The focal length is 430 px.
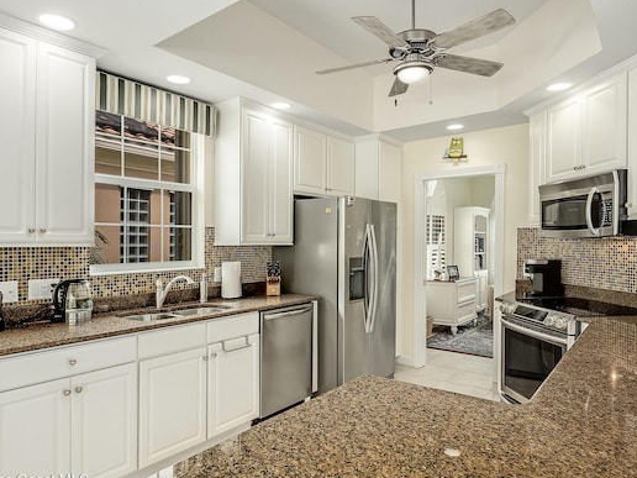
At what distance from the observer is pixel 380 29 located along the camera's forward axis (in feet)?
7.44

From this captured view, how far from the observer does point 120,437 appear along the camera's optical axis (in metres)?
2.31

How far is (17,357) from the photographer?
1946mm

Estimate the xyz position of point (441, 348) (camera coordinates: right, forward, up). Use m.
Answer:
(1.60, 5.58, -1.43)

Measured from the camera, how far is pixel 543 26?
310 cm

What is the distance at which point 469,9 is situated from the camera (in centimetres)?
317

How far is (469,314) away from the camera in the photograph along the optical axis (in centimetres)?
693

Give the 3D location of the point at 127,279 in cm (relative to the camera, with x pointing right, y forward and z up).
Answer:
(-134, 300, -29)

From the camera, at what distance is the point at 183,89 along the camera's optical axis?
322 cm

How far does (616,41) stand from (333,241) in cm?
231

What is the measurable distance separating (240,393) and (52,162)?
6.13 ft

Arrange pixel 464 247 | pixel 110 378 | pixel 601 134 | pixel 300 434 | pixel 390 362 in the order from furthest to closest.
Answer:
pixel 464 247 → pixel 390 362 → pixel 601 134 → pixel 110 378 → pixel 300 434

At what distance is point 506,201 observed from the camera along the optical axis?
4.22 metres

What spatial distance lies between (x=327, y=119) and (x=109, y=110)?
187cm

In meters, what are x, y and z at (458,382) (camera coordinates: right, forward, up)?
(1.39, 4.24, -1.42)

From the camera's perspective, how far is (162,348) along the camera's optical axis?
251 centimetres

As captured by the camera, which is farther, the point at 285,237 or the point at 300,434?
the point at 285,237

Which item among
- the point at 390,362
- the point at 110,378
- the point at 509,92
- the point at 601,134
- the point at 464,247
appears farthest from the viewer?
the point at 464,247

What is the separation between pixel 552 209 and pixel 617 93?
0.87 meters

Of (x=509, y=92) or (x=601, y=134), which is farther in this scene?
(x=509, y=92)

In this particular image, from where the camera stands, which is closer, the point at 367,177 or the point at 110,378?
the point at 110,378

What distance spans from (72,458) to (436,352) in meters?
4.28

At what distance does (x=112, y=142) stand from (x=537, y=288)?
11.5 ft
